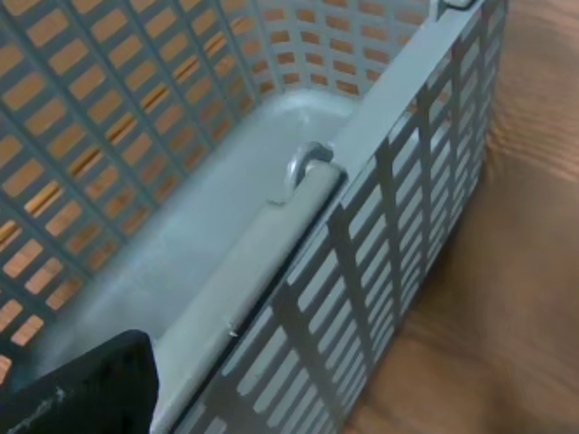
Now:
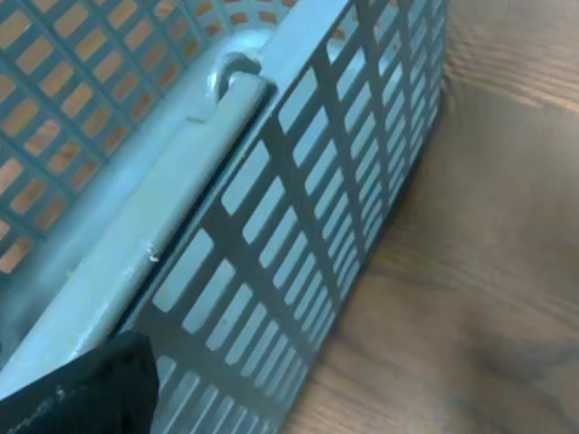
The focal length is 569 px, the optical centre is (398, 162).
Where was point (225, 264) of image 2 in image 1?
[280, 330]
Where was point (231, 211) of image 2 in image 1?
[290, 282]
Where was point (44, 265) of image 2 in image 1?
[90, 304]
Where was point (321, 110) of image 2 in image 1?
[377, 188]
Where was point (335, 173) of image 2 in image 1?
[383, 244]
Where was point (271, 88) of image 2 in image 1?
[342, 176]
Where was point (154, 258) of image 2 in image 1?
[233, 333]
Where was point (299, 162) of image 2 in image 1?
[352, 236]
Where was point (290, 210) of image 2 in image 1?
[340, 279]
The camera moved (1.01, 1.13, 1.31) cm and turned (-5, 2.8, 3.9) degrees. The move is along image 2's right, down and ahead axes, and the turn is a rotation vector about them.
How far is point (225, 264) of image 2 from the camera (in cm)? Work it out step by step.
Same point in image 1: (280, 330)
Lens distortion: small
With the camera's turn undone = (280, 330) rotated by (5, -2.8, -3.9) degrees = (264, 287)
Parallax in x = 264 − 225 = 39 px
Pixels from centre = 264 − 398 = -134 px
Depth = (focal length × move right − pixels from centre × move ahead) / parallax = (569 × 1.01 − (-134) × 1.31) / 39 = (574.69 − (-175.54)) / 39 = 750.23 / 39 = 19.2 cm
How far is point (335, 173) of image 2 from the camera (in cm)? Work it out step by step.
Same point in image 1: (383, 244)
Lens distortion: small
With the camera's turn undone = (383, 244) rotated by (5, -2.8, -3.9) degrees = (359, 196)
Parallax in x = 359 − 335 = 24 px
Pixels from centre = 359 − 398 = -39 px
Depth = (focal length × move right − pixels from centre × move ahead) / parallax = (569 × 1.01 − (-39) × 1.31) / 24 = (574.69 − (-51.09)) / 24 = 625.78 / 24 = 26.1 cm
